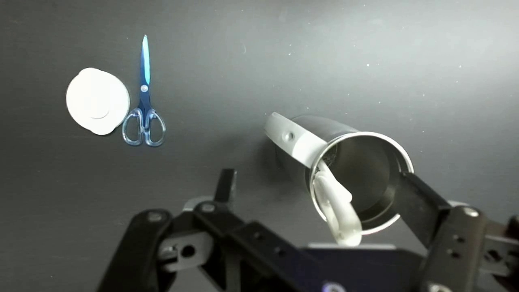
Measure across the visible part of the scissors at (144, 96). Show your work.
Real span ≈ 15.5 cm
Edges: (144, 36), (144, 141)
Span in pixels = 141 − 36 = 105 px
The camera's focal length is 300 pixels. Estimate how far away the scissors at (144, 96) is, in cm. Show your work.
Distance from the camera = focal length × real span / span in pixels = 300 × 15.5 / 105 = 44.3 cm
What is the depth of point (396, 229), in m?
0.501
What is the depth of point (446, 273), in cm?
7.5
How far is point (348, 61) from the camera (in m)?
0.454
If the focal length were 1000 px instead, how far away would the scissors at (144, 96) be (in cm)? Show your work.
Distance from the camera = focal length × real span / span in pixels = 1000 × 15.5 / 105 = 147.6 cm
